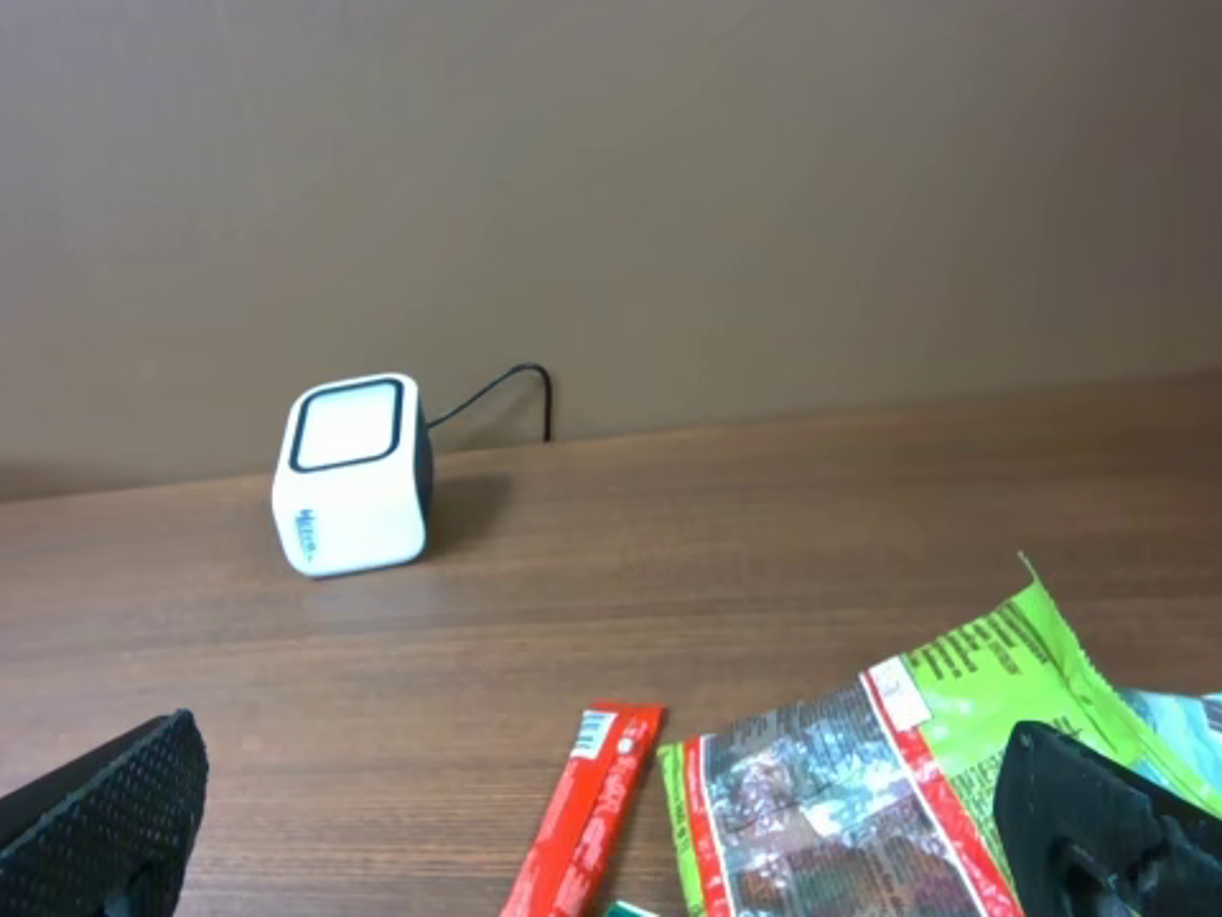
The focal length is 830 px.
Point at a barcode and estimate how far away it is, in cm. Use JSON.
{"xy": [594, 722], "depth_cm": 35.8}
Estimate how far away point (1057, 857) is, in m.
0.083
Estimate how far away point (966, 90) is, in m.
0.510
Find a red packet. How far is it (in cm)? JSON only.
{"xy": [561, 869], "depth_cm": 29.4}
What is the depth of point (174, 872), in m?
0.089
